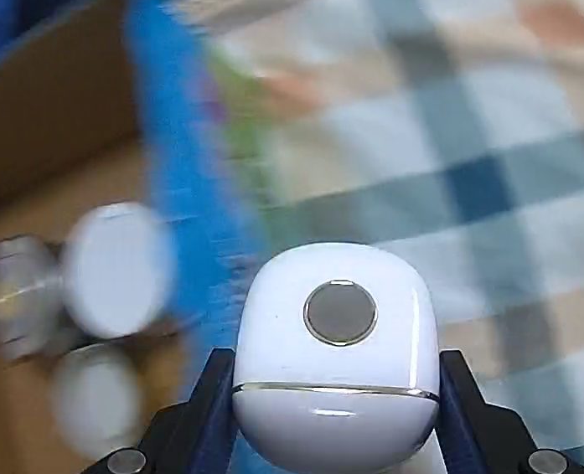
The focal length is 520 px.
Tell me the distance from the viewpoint to the point at <78, 194>. In centimetres, please. Round it.
Answer:
31 centimetres
Which sits in front relative to the camera, the point at <565, 6> or the point at <28, 382>?
Answer:
the point at <565, 6>
In three-dimensional space, how far apart are the point at <317, 354> and the point at <397, 93> in centimetres? Round it.
Answer:
18 centimetres
Answer this for the image: the point at <543, 289> closer to the camera than the point at <343, 202>?
Answer:
yes
What's the z-distance of the point at <397, 93> from the camera in centimetres? Round it.
Answer:
25 centimetres
